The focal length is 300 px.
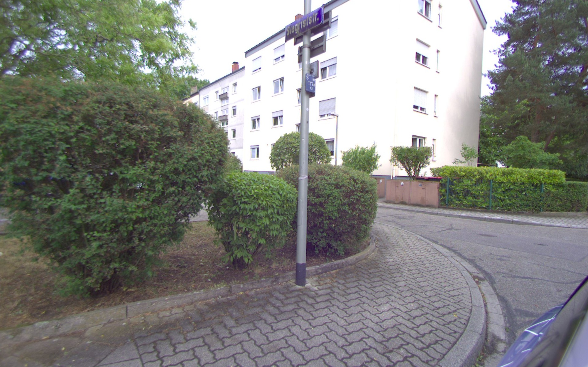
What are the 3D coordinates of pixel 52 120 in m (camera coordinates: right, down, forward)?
(-1.70, -0.41, 2.18)

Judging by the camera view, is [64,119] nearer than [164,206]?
Yes

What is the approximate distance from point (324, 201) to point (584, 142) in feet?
70.8

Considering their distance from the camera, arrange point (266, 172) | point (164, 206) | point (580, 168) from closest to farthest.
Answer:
point (164, 206) < point (266, 172) < point (580, 168)

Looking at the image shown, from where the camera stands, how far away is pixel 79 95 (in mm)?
2315

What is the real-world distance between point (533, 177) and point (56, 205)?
46.4 ft

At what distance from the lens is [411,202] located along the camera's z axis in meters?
13.6

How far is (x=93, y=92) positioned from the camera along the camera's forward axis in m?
2.43

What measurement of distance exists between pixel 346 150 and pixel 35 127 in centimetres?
1921

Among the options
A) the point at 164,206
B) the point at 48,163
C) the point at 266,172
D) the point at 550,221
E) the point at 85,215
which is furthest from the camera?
the point at 550,221

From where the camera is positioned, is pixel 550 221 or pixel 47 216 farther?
pixel 550 221

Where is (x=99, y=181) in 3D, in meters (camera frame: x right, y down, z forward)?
(-1.67, 0.02, 2.66)

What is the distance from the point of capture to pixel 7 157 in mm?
2209

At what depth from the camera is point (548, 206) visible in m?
11.3

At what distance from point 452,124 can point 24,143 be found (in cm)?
2321

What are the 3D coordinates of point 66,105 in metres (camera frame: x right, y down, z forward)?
(-1.69, -0.55, 2.30)

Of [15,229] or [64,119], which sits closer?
[64,119]

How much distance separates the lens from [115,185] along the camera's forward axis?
2.46m

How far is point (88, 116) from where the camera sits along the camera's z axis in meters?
2.29

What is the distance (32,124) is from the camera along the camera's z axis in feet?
6.85

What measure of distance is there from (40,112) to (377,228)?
6.65m

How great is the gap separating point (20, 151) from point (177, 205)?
115 cm

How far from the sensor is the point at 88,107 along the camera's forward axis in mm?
2251
